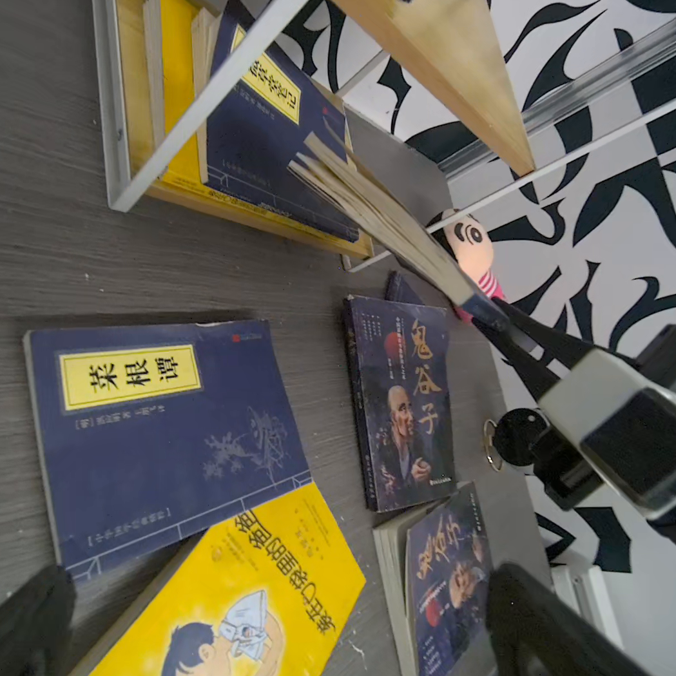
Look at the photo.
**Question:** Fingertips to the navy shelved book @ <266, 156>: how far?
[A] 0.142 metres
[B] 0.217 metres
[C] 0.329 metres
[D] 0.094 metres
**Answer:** [C] 0.329 metres

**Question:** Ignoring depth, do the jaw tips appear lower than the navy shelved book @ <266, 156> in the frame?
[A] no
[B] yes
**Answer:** [B] yes

